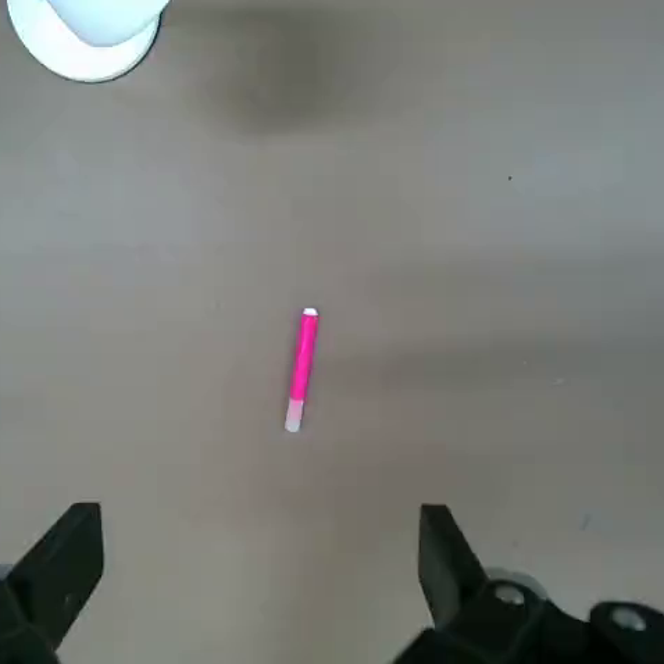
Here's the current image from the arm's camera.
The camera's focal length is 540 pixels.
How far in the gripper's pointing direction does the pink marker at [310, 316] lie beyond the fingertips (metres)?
0.405 metres.
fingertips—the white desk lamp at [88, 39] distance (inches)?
10.3 inches.
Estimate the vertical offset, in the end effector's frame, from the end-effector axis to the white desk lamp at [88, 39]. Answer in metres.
Up 0.190 metres.
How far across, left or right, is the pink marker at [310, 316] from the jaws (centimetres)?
Right 1.9 centimetres.
